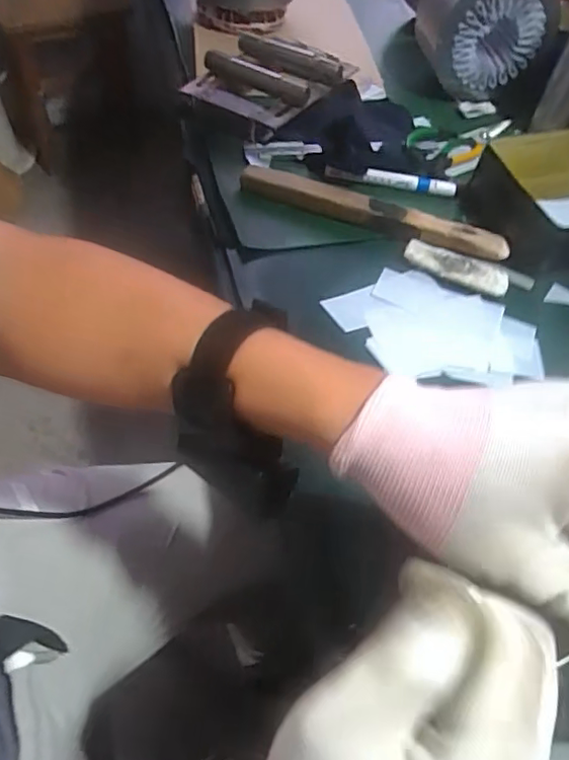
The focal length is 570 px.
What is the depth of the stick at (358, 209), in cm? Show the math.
Opposite edges: (240, 175), (509, 253)
True span across the line of sight ≈ 28.6 cm
Span in the image = √((509 − 240)² + (253 − 175)²) = 280 px
Depth = focal length × true span ÷ span in the image = 570 × 28.6 ÷ 280 = 58.2 cm
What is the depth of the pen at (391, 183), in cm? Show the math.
Opposite edges: (324, 170), (457, 190)
True span across the line of sight ≈ 14.6 cm
Span in the image = √((457 − 324)² + (190 − 170)²) = 134 px
Depth = focal length × true span ÷ span in the image = 570 × 14.6 ÷ 134 = 62.1 cm
